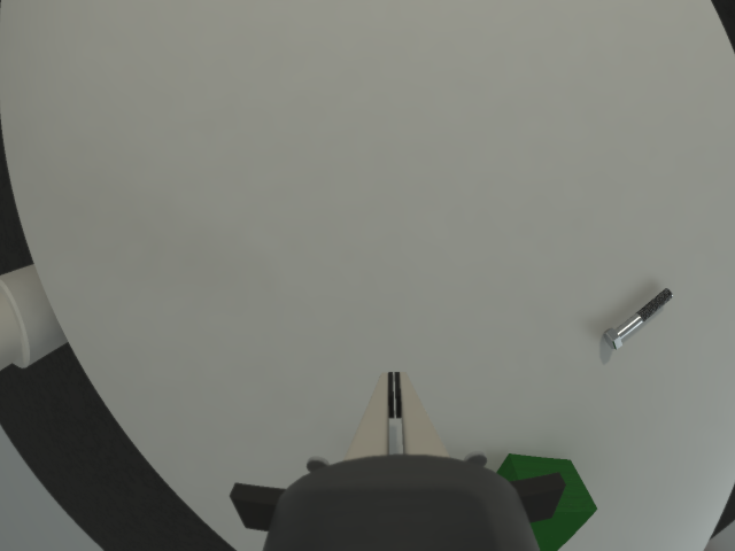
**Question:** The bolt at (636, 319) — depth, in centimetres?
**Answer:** I'd say 15.8cm.

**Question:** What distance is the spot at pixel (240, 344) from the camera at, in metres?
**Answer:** It's 0.191m away.

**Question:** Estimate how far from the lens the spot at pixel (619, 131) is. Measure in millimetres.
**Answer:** It's about 141mm away.

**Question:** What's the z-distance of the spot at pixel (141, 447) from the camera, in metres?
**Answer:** Its depth is about 0.229m.

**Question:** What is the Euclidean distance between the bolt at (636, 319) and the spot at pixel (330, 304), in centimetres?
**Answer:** Around 17.8cm, point to point.

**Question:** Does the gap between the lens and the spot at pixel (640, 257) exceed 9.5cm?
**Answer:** Yes

